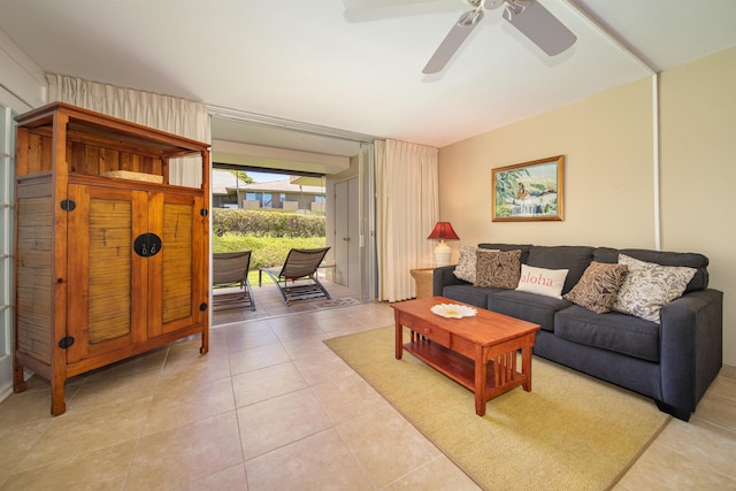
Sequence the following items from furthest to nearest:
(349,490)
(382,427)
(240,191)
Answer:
(240,191) > (382,427) > (349,490)

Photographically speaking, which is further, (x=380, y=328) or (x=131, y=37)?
(x=380, y=328)

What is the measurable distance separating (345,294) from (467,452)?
3.61 meters

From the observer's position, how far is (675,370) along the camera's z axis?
5.19 ft

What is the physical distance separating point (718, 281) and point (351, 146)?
4332 millimetres

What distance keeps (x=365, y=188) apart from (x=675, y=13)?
346cm

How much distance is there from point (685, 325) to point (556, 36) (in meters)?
1.74

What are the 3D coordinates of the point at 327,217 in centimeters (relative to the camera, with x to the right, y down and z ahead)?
(-92, -62, 645)

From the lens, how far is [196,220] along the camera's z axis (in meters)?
2.42

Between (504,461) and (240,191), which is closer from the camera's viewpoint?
(504,461)

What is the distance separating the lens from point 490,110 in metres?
3.24

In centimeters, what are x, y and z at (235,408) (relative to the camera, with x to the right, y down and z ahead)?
(-81, 99, 174)

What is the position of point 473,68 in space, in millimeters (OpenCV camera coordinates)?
(877, -1475, 2389)

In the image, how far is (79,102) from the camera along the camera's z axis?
2.50 metres

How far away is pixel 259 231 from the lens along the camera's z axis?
6.70m

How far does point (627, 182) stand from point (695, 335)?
5.50 feet

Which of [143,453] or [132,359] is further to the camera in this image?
[132,359]

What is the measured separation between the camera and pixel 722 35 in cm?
199

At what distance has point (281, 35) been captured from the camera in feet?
6.57

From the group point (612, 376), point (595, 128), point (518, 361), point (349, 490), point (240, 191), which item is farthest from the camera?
point (240, 191)

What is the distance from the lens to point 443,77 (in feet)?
8.32

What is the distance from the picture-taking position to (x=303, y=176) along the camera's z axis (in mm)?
6531

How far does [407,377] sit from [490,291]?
133 centimetres
